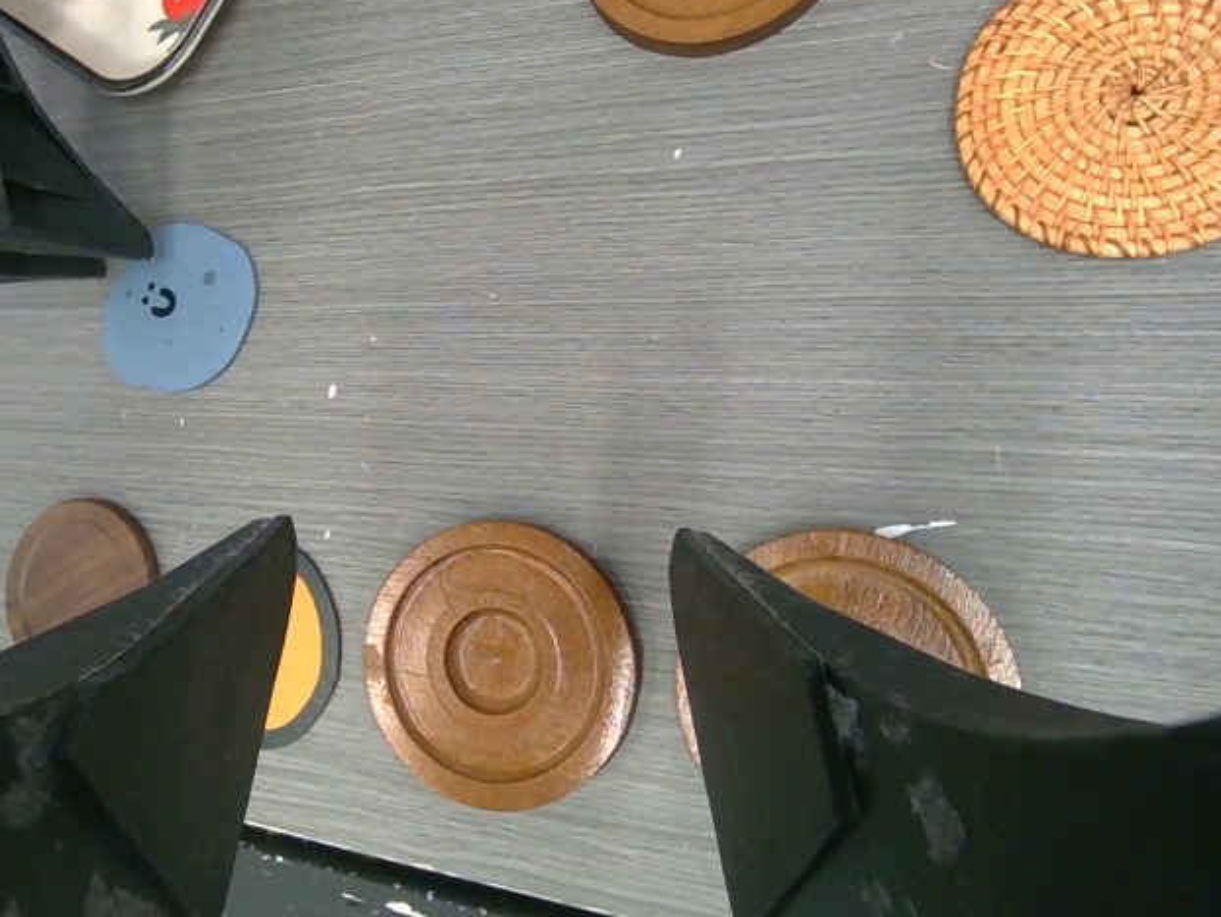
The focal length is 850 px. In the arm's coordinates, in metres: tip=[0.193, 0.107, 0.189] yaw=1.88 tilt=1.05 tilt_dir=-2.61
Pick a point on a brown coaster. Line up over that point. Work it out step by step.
Brown coaster: pixel (501, 656)
Where the gripper would land: (653, 552)
Error right in the picture: about -0.058 m
Error up in the picture: about -0.041 m
Picture right, in the arm's axes = (cos(yaw), sin(yaw)) = (cos(1.88), sin(1.88)) = (-0.304, 0.953)
Picture up, in the arm's axes = (-sin(yaw), cos(yaw)) = (-0.953, -0.304)
Move = error right * picture right + error up * picture up = -0.058 * (-0.304, 0.953) + (-0.041) * (-0.953, -0.304) = (0.057, -0.043) m
New position = tip + move = (0.193, 0.107) + (0.057, -0.043) = (0.250, 0.064) m
Length of the move = sqrt(0.057^2 + (-0.043)^2) = 0.071 m
Already lined up (within 0.02 m)? 0.071 >= 0.02, so no
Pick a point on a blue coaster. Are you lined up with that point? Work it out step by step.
Blue coaster: pixel (183, 297)
Where the gripper would land: (653, 552)
Error right in the picture: about -0.220 m
Error up in the picture: about 0.119 m
Picture right, in the arm's axes = (cos(yaw), sin(yaw)) = (cos(1.88), sin(1.88)) = (-0.304, 0.953)
Picture up, in the arm's axes = (-sin(yaw), cos(yaw)) = (-0.953, -0.304)
Move = error right * picture right + error up * picture up = -0.220 * (-0.304, 0.953) + 0.119 * (-0.953, -0.304) = (-0.047, -0.246) m
New position = tip + move = (0.193, 0.107) + (-0.047, -0.246) = (0.146, -0.139) m
Length of the move = sqrt((-0.047)^2 + (-0.246)^2) = 0.250 m
Lined up (within 0.02 m)? 0.250 >= 0.02, so no
